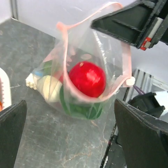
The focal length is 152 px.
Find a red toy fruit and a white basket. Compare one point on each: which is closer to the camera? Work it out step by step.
Red toy fruit: pixel (87, 79), depth ~ 25.4 cm
White basket: pixel (4, 79), depth ~ 38.7 cm
Comparison: 25.4 < 38.7
Closer to the camera: red toy fruit
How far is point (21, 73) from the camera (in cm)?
59.7
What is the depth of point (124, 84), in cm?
26.9
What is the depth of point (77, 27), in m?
0.25
